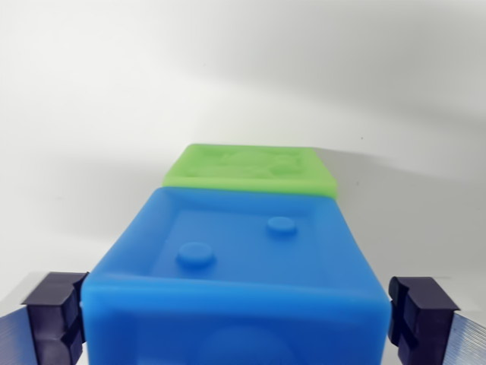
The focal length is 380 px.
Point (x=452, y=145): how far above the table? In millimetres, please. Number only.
0
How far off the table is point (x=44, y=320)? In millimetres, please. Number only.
88
